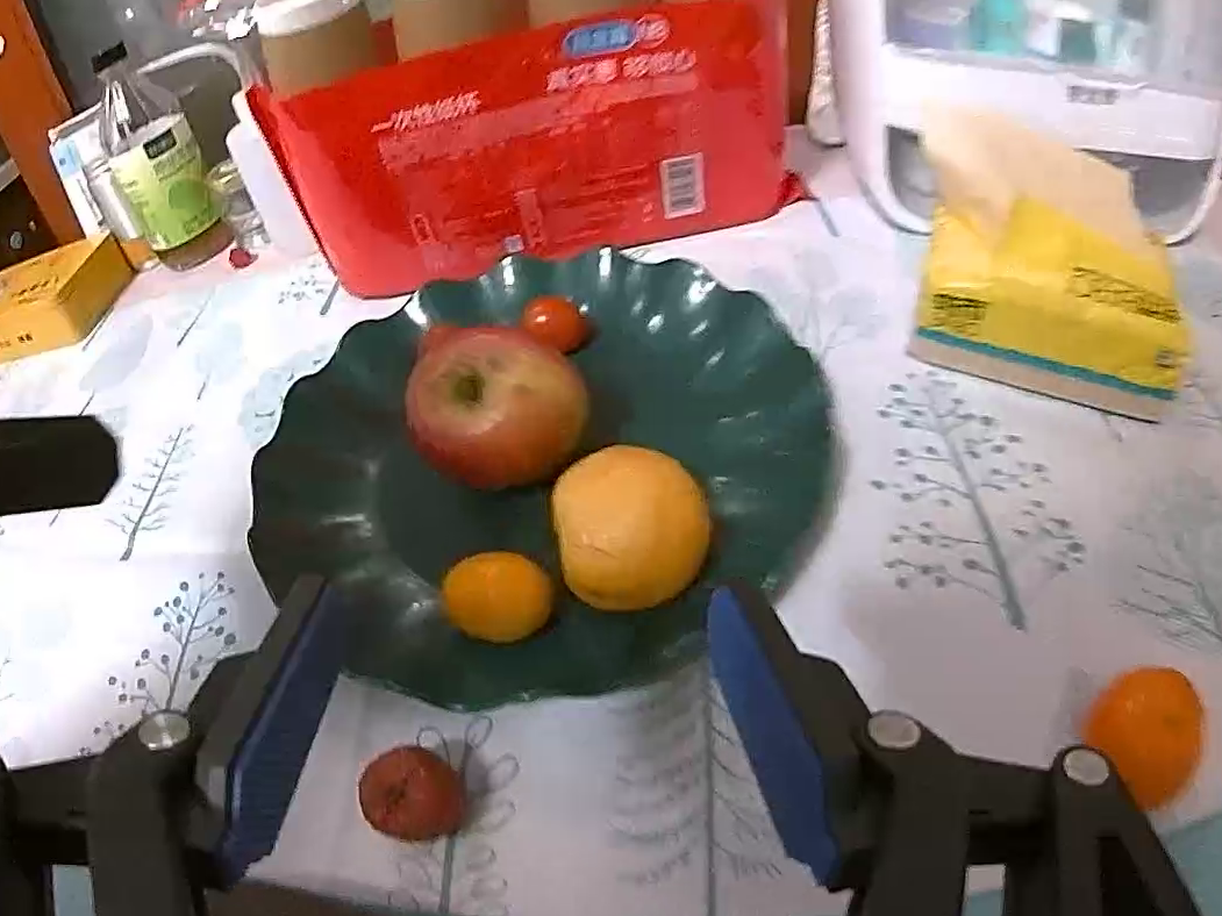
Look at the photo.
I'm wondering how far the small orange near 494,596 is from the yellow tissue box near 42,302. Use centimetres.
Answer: 47.5 centimetres.
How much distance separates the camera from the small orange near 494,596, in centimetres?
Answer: 22.5 centimetres.
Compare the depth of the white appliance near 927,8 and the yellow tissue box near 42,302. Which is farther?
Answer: The yellow tissue box.
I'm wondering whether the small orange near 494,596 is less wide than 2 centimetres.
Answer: Nope.
